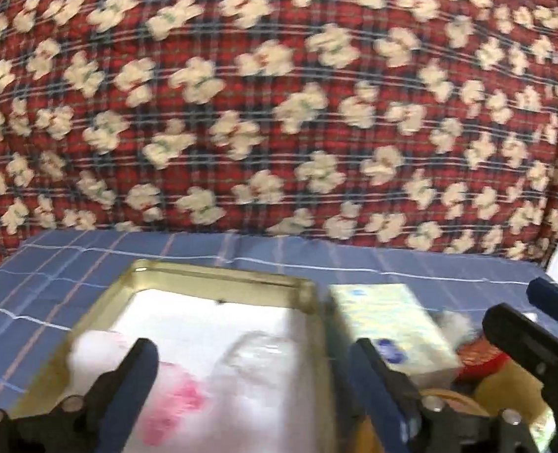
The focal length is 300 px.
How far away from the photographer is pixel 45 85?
35.2 cm

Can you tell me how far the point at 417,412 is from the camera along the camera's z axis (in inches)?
2.55

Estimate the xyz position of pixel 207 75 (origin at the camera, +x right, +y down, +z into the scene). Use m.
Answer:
(-0.098, -0.223, 0.391)

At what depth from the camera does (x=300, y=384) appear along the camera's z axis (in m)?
0.22

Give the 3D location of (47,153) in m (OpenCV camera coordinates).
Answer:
(-0.399, -0.145, 0.405)

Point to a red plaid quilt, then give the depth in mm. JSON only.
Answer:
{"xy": [261, 89], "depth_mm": 410}

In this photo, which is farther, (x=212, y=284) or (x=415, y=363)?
(x=212, y=284)

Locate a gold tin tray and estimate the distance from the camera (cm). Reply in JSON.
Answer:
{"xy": [182, 272], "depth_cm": 30.8}

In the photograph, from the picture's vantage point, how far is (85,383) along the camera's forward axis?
15.3 cm

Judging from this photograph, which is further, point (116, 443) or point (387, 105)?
point (387, 105)

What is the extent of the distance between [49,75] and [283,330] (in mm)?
533

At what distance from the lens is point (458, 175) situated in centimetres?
51.6

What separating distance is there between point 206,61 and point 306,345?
395 millimetres

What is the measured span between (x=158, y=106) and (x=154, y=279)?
26.1 centimetres

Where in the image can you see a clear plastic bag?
[256,360]

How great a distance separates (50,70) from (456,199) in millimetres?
779

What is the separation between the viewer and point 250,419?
0.609 feet

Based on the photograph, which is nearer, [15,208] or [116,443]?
[116,443]

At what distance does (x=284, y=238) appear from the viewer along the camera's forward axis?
20.21 inches

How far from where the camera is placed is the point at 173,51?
1.222 ft
